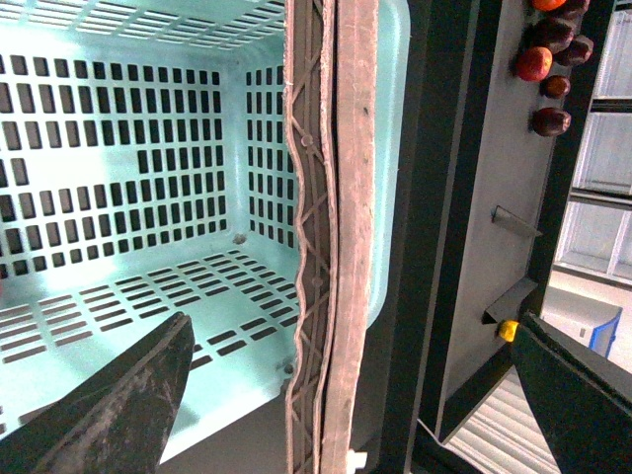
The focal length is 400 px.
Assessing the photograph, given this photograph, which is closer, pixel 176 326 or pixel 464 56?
pixel 176 326

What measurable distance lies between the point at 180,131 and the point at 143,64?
6.6cm

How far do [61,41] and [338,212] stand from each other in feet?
1.02

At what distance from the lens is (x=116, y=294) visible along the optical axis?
13.66 inches

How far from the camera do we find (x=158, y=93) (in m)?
0.36

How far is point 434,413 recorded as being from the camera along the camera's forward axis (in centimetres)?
91.3

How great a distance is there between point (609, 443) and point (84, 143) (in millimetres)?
379

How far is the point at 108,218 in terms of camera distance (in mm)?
358

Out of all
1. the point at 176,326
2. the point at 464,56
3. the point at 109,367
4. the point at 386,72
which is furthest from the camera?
the point at 464,56

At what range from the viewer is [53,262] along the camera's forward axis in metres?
0.34

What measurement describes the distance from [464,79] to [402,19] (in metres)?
0.38

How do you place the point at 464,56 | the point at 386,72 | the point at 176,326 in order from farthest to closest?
the point at 464,56 > the point at 386,72 > the point at 176,326

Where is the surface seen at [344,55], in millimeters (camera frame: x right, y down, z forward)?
(8, -50, 106)

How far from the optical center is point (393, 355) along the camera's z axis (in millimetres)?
816

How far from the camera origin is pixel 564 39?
87.2 centimetres

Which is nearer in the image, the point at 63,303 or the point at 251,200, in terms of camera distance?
the point at 63,303

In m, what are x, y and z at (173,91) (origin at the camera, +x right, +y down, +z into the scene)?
(-0.134, -0.142, 0.371)

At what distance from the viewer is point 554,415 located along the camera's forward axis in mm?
87

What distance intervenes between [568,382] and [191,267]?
1.212ft

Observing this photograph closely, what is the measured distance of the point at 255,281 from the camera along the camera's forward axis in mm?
390

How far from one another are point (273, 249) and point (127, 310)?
15.8cm

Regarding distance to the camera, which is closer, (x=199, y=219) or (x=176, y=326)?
(x=176, y=326)

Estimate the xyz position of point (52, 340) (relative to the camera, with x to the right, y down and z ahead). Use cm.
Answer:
(-19.2, 7.2, 28.6)
